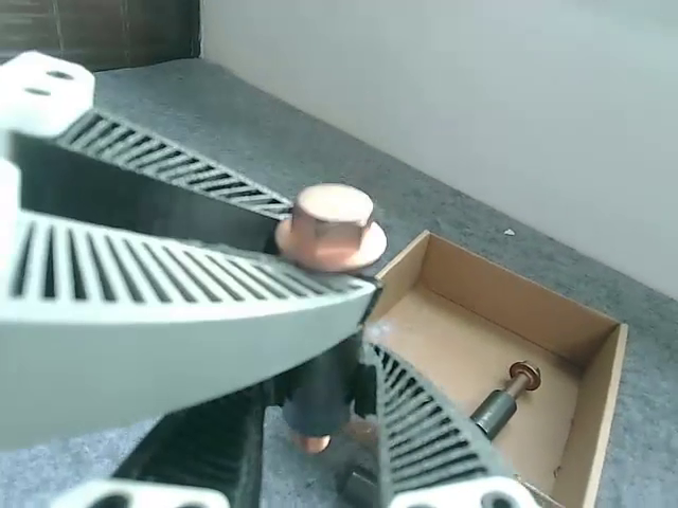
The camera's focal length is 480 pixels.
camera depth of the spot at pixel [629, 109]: 39.0 centimetres
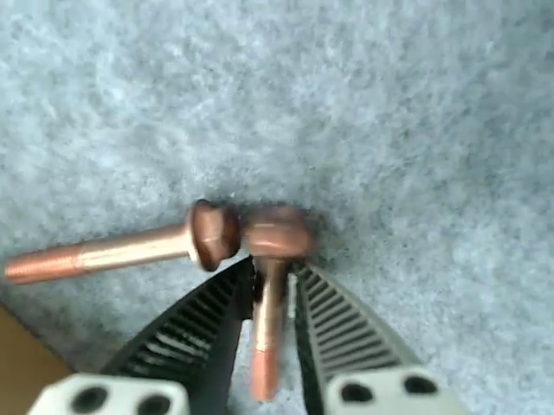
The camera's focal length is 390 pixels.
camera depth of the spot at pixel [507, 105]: 10.0 centimetres
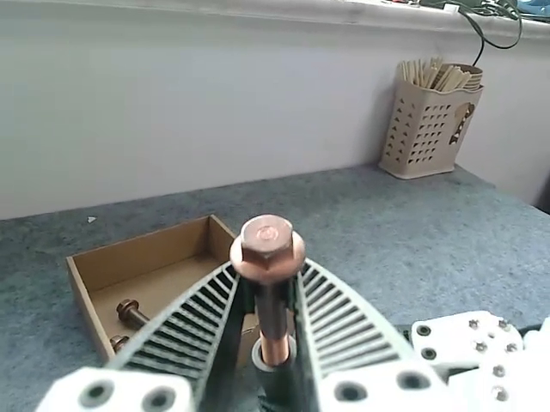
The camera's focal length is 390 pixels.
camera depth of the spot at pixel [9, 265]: 39.6 centimetres
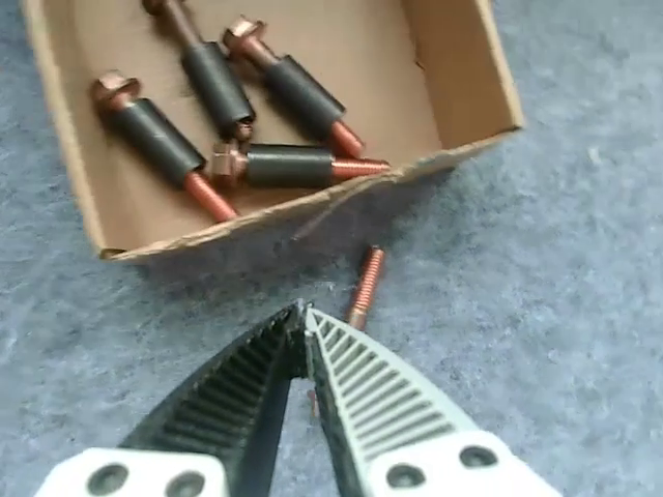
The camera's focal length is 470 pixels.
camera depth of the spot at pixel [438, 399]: 9.2 centimetres
